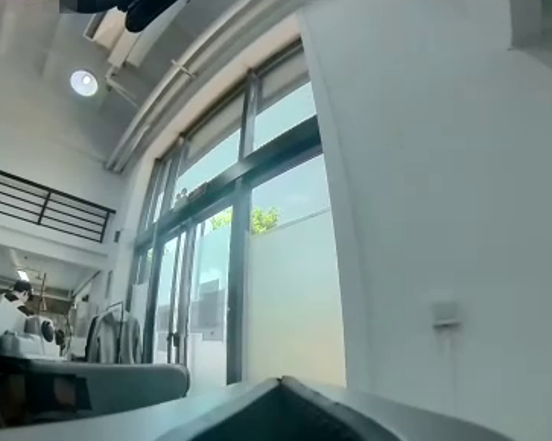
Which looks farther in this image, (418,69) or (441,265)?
(418,69)

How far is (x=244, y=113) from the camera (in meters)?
2.509

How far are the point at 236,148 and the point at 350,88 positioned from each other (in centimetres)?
143.7

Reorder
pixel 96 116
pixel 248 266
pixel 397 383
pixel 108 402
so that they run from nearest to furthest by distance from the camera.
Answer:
pixel 108 402 → pixel 397 383 → pixel 248 266 → pixel 96 116

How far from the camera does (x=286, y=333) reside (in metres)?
1.270

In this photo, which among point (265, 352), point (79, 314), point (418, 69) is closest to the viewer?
point (418, 69)

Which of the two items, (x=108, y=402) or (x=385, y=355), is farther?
(x=385, y=355)

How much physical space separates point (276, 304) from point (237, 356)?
0.458 metres

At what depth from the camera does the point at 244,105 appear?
8.535ft

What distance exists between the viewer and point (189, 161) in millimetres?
3218

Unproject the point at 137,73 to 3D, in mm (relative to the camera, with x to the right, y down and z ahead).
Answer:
(-2404, -2684, 3519)

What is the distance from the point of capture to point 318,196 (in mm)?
1531

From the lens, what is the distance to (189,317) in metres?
1.915

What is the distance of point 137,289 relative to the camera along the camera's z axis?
9.596 feet

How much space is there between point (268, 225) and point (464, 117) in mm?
1351

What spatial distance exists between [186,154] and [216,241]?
201.2cm

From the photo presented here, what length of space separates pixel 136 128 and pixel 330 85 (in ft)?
12.789

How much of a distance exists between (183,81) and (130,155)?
2.024 m

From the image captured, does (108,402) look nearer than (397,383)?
Yes

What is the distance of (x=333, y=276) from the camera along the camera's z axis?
1234 millimetres

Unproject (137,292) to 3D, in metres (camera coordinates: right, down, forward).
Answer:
(-1.994, 0.963, 2.882)

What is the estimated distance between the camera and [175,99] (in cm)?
348.1

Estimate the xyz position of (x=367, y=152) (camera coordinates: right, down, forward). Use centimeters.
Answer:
(41.4, -32.2, 102.1)
